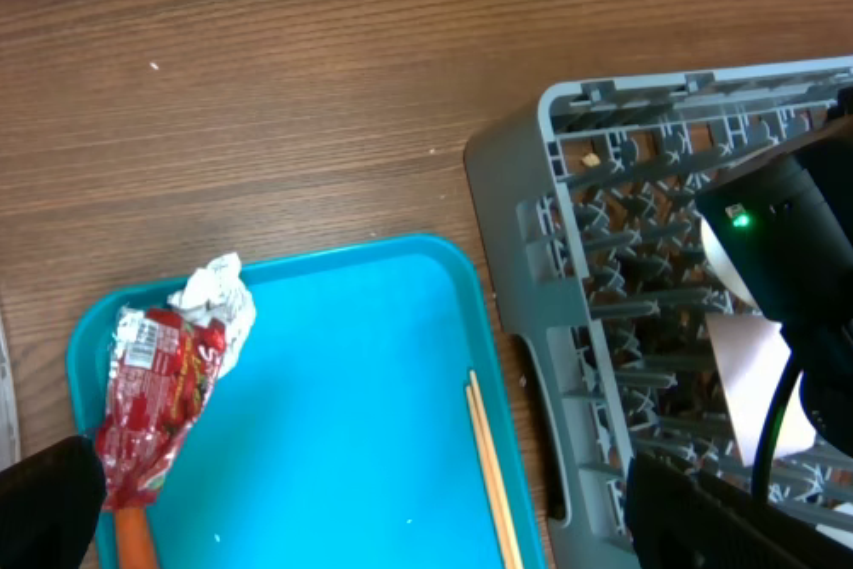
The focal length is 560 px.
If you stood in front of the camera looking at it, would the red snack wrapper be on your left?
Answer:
no
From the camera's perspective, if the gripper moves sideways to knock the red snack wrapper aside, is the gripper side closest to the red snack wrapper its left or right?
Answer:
left
